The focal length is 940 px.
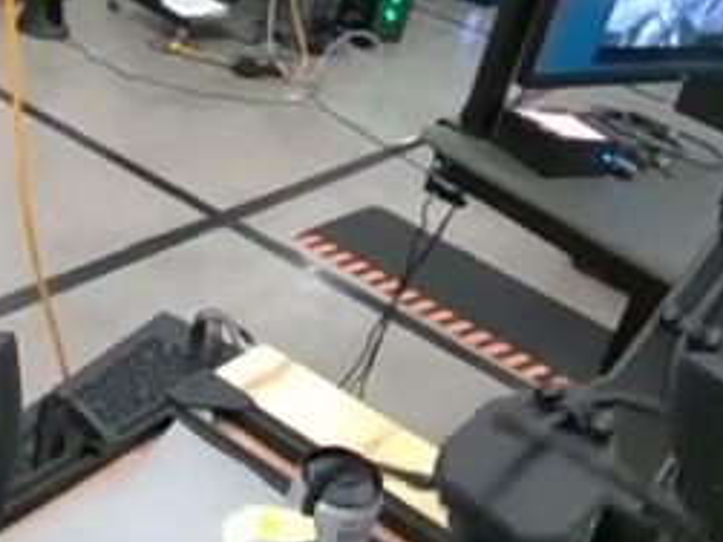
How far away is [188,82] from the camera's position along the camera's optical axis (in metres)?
3.99

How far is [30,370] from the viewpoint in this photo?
2.11 meters

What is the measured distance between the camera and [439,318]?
284.0cm

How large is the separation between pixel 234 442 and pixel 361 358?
1.68 m

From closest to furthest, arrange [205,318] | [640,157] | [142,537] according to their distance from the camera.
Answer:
[142,537] → [640,157] → [205,318]

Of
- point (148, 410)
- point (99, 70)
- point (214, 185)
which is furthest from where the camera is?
point (99, 70)

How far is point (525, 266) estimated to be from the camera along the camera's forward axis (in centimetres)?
328.1

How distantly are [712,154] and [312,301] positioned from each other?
146.8 centimetres

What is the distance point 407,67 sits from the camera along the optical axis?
191.35 inches

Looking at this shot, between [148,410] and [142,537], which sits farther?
[148,410]

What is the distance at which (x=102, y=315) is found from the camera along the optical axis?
238.5 cm

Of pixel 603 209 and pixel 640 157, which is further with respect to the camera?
pixel 640 157

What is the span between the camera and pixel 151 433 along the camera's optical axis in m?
0.80

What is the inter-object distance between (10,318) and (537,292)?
5.529ft

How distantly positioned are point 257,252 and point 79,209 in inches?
22.52

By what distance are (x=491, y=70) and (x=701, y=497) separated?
3.800 ft

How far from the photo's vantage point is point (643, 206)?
1.20 metres

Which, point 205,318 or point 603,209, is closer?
point 603,209

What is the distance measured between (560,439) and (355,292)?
8.007 feet

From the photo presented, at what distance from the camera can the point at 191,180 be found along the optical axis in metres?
3.19

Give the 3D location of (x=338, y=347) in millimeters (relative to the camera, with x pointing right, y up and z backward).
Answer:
(-71, -205, -2560)

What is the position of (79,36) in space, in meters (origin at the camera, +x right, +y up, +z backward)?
(-1.313, 1.089, -4.160)

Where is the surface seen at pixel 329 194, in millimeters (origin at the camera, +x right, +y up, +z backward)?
(-125, 279, -3392)
